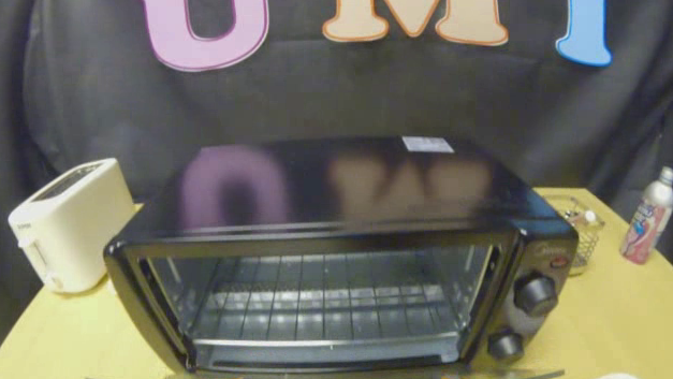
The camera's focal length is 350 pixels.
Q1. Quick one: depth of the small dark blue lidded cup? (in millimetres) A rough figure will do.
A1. I'd need a view that shows the small dark blue lidded cup, and this one doesn't.

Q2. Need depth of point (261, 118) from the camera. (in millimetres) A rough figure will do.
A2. Measured from the camera, point (261, 118) is 661 millimeters away.

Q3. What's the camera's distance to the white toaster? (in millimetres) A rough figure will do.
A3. The range from the camera to the white toaster is 374 millimeters.

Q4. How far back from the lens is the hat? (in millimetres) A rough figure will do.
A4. I can't see the hat here.

